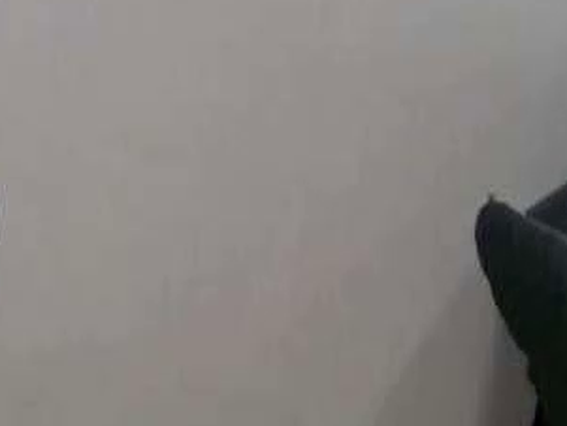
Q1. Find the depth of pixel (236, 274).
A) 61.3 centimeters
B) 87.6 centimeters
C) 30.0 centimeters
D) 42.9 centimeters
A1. D

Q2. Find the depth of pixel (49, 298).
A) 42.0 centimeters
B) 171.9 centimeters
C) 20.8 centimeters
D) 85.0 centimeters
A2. A

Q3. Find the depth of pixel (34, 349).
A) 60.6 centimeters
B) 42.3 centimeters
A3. B

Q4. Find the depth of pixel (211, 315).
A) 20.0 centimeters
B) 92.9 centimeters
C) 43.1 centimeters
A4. C

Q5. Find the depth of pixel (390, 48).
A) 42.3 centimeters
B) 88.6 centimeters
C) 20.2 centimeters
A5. A

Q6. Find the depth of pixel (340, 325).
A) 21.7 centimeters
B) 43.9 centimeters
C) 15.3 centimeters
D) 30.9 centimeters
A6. B

